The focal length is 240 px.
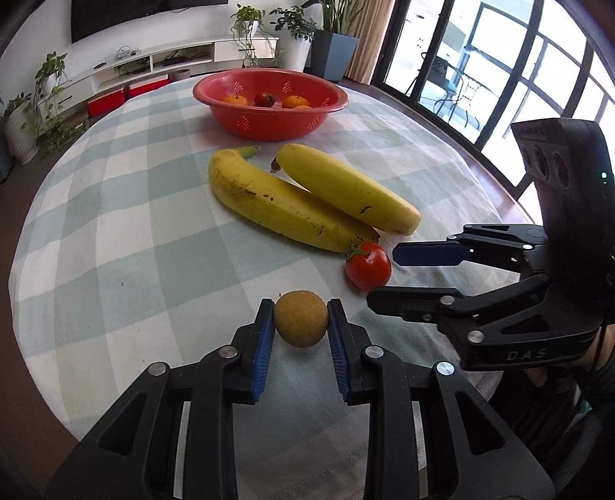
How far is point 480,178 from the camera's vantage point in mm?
1453

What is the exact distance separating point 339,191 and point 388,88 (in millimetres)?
2890

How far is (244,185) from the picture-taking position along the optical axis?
16.7cm

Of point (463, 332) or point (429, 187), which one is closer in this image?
point (463, 332)

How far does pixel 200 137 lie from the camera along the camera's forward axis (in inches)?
9.94

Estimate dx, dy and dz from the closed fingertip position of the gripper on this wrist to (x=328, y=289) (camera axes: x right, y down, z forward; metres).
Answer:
(0.020, -0.005, 0.034)

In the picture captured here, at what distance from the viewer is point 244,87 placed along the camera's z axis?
303 millimetres

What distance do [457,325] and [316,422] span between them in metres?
0.09

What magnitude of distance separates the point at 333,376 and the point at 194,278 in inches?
4.40

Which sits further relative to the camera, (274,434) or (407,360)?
(407,360)

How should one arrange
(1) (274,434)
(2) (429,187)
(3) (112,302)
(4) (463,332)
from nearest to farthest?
(4) (463,332)
(1) (274,434)
(3) (112,302)
(2) (429,187)

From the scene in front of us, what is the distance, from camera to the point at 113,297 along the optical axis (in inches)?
5.03

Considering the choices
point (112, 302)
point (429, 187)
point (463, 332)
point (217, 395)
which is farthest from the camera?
point (429, 187)

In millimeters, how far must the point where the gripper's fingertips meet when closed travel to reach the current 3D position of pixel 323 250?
64

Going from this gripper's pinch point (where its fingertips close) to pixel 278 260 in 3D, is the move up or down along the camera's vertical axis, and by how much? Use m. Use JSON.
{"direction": "up", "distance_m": 0.025}

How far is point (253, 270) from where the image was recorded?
164 millimetres

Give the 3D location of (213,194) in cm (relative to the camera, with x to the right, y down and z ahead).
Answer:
(-7.8, -4.7, 19.9)

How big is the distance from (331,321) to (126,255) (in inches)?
6.22

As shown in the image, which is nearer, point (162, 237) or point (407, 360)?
point (407, 360)

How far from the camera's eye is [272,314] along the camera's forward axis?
0.371 ft

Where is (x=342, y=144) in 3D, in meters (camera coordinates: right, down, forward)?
(0.054, -0.134, 0.284)

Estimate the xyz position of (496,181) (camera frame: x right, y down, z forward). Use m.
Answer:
(1.746, -0.585, 1.517)

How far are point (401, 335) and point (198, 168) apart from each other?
236 millimetres

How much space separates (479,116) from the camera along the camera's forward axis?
1.54 m

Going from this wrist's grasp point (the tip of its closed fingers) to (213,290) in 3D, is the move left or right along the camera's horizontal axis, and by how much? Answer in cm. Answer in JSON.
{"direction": "left", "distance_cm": 5.8}

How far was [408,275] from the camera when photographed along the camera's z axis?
0.18 metres

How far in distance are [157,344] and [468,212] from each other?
0.36 meters
